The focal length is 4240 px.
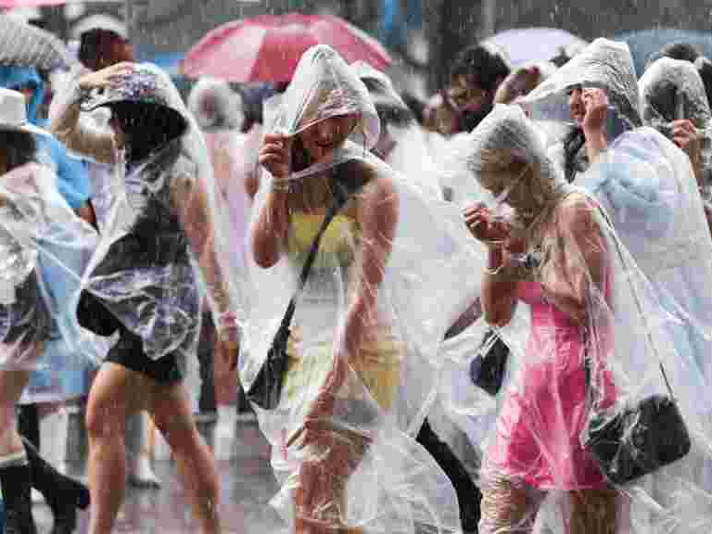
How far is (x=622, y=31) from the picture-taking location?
113 ft

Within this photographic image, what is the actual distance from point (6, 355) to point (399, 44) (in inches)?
719

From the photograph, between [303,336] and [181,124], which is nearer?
[303,336]

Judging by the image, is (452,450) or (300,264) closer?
(300,264)

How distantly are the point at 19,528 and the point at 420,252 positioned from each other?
12.5 feet

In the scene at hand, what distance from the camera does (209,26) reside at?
3394 cm

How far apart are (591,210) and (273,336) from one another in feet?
4.68

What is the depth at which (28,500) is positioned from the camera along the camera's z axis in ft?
52.6

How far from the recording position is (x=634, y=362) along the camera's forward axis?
11.2 m

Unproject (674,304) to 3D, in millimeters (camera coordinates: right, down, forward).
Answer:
(965, 114, 12855)

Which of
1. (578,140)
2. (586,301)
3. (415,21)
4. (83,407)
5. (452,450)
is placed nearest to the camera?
(586,301)

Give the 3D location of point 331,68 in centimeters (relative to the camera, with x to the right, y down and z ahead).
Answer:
(-7, -57, 1215)

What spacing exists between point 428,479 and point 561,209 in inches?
51.4

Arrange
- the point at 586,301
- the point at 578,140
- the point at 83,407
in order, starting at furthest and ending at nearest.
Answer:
the point at 83,407 → the point at 578,140 → the point at 586,301

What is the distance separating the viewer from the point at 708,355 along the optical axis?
42.1ft

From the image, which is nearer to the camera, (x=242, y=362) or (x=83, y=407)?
(x=242, y=362)

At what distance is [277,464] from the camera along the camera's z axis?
12345mm

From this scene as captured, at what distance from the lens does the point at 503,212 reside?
11.5m

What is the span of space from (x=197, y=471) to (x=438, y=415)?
1.66 meters

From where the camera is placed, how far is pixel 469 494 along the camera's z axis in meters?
16.0

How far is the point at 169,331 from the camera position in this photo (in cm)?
1430

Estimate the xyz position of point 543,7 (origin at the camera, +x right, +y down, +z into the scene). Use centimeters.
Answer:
(153, -212, 3465)

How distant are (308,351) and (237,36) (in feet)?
36.8
